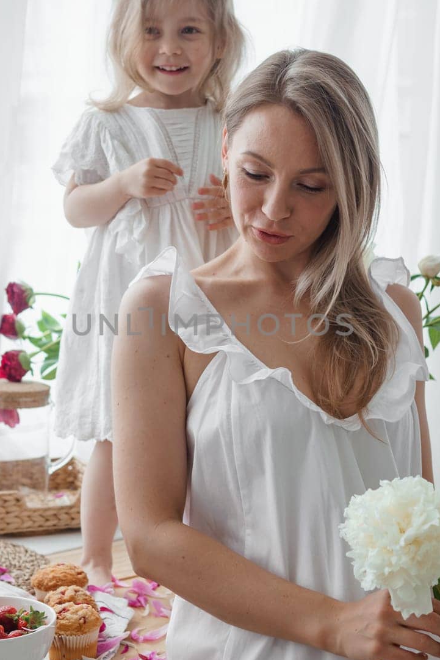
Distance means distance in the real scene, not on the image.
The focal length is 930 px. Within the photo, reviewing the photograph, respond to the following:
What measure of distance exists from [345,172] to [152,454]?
390 millimetres

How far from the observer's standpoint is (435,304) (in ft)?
6.40

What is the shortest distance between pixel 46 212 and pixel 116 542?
26.7 inches

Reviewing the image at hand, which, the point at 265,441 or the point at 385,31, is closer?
the point at 265,441

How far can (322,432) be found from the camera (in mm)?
1072

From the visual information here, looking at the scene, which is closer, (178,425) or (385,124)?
(178,425)

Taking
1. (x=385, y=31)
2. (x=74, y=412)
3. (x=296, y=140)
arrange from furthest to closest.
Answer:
(x=385, y=31), (x=74, y=412), (x=296, y=140)

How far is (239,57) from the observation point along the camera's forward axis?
5.33ft

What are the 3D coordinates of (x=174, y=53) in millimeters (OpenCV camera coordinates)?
(-76, -458, 1527)

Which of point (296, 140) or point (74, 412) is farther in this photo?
point (74, 412)

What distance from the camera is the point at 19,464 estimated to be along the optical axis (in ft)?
5.90

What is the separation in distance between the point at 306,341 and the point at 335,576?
285 millimetres

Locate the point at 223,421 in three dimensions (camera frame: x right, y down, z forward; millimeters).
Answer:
(4, 103, 1051)

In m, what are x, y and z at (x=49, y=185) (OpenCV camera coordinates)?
(-0.35, -0.30, 1.89)

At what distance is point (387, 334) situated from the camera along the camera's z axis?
1.18 meters

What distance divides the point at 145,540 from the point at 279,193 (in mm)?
418

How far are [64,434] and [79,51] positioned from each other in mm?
788

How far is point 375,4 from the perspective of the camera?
182 cm

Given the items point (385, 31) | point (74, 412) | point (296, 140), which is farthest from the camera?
point (385, 31)

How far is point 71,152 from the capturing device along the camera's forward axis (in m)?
1.58

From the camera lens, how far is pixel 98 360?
5.11 feet

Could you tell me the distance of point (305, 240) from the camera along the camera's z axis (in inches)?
44.3

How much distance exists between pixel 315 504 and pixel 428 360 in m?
0.97
